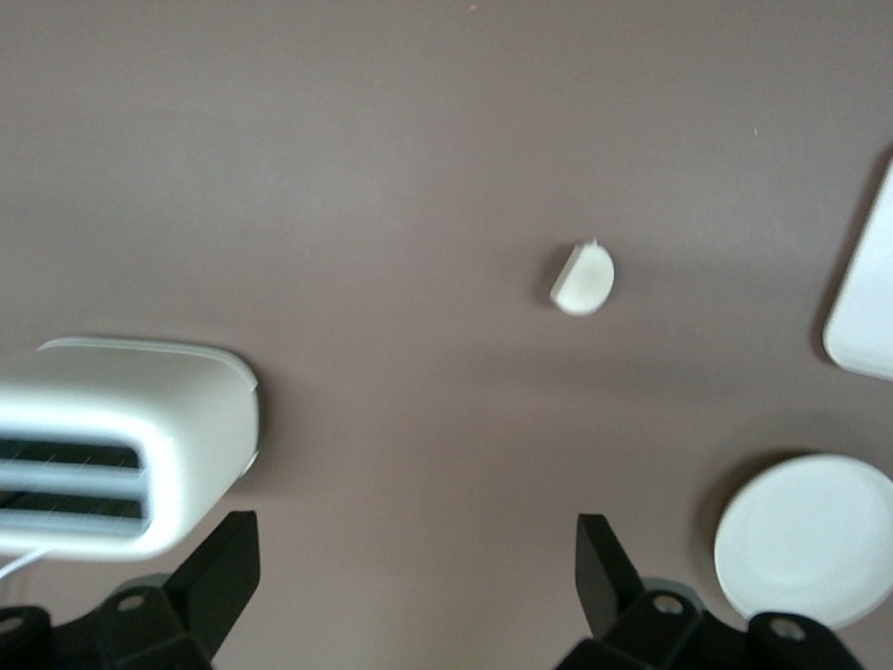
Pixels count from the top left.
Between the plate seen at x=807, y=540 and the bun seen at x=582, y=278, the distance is 385 millimetres.
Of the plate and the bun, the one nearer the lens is the bun.
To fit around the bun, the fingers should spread 49 millimetres.
